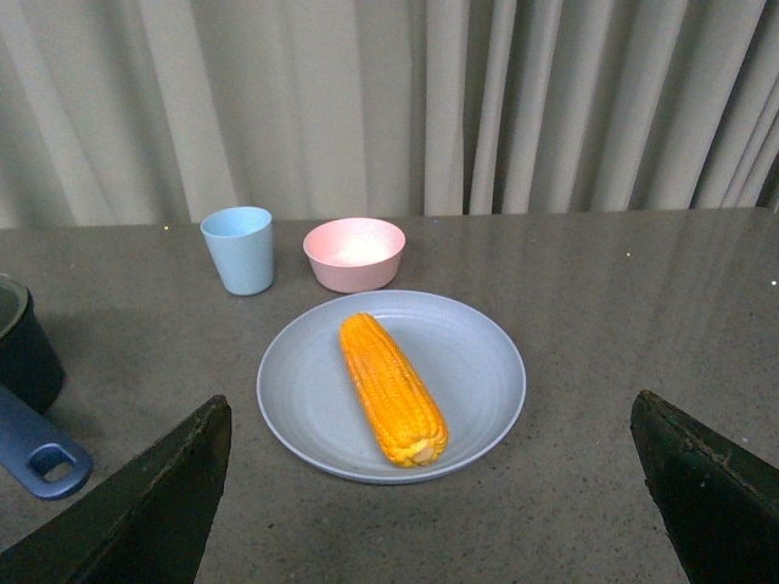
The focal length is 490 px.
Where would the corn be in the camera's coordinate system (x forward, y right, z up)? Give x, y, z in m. (0.348, 0.011, -0.085)
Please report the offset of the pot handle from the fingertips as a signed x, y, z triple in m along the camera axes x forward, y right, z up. (0.168, -0.207, -0.061)
